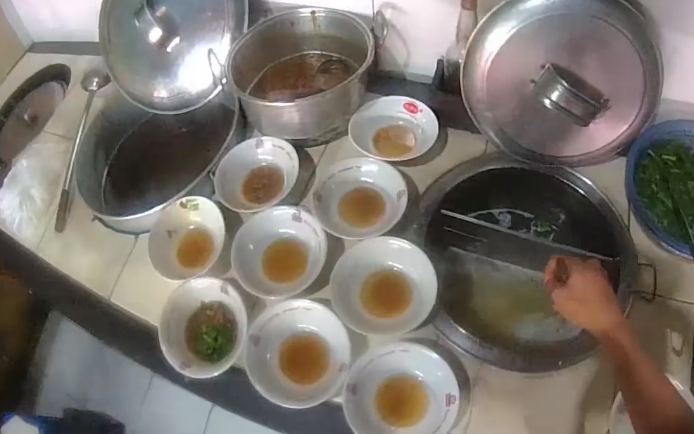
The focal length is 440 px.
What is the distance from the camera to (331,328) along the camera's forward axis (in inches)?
24.43

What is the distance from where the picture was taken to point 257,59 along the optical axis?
2.839 ft

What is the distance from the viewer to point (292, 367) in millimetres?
624

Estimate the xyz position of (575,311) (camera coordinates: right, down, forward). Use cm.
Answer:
(26.9, 11.6, 45.7)

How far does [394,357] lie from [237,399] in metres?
0.29

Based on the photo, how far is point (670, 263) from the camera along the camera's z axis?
62.4 centimetres

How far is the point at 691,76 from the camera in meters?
0.56

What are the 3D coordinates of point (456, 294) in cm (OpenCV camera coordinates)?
(21.3, 15.4, 83.0)

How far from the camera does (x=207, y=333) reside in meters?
0.66

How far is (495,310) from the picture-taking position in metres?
0.79

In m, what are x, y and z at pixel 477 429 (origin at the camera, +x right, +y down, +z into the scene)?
(0.176, 0.311, 0.555)

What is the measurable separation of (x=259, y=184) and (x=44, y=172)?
60.9cm

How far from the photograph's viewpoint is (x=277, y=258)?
0.70 m

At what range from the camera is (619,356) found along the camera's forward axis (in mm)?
389
